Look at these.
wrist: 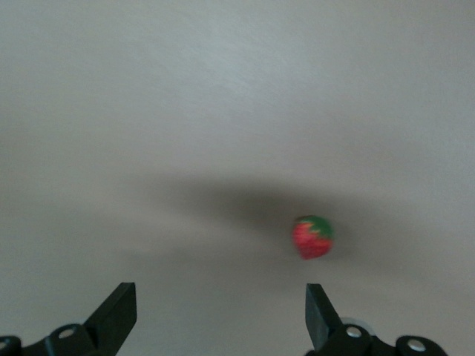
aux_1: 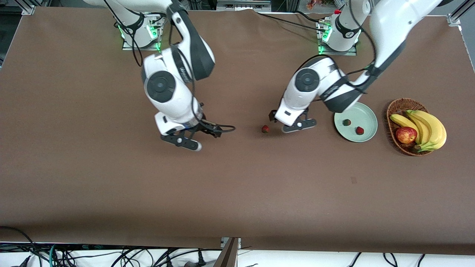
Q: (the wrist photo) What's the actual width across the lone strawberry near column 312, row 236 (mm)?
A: 33 millimeters
